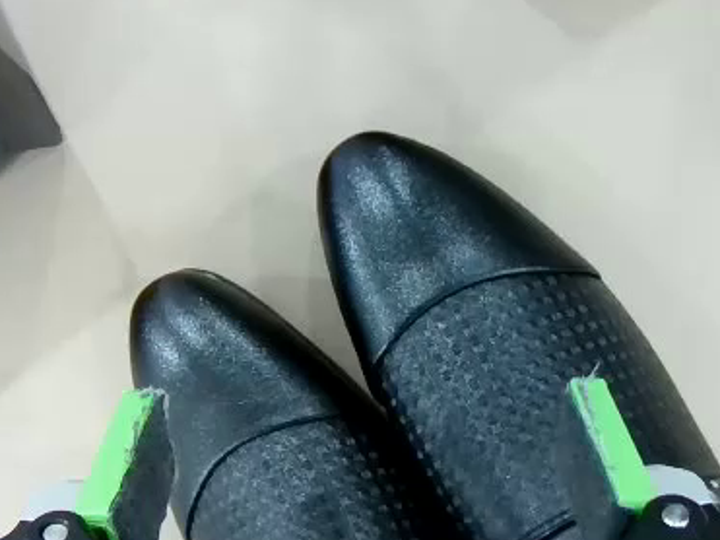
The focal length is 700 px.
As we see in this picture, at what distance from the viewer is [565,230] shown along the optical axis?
0.812ft

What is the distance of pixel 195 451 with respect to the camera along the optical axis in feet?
0.71

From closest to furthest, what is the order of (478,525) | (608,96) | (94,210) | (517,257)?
(478,525) → (517,257) → (608,96) → (94,210)

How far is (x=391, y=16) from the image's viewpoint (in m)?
0.26

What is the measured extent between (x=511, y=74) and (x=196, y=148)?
0.405 ft

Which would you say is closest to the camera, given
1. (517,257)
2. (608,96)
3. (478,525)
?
(478,525)

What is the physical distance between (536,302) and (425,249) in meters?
0.04

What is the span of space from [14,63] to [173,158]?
3.63 inches

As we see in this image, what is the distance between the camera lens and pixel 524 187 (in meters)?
0.25

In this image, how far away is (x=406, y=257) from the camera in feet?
0.69

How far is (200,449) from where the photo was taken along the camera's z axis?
0.22 m

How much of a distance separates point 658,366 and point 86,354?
0.695 feet

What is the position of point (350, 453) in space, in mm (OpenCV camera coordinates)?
(-3, 55, 207)

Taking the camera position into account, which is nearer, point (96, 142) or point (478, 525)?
point (478, 525)

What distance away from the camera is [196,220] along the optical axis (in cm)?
26.3

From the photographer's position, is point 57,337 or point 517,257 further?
point 57,337

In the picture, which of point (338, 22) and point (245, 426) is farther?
point (338, 22)

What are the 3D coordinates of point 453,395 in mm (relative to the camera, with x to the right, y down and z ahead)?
(26, 36, 197)

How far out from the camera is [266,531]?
20.2 cm

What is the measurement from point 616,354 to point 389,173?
0.292ft

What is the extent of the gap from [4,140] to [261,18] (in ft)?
0.36

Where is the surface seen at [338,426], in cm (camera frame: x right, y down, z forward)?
(-0.7, 4.8, 21.2)

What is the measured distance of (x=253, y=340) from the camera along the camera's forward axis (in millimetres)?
221
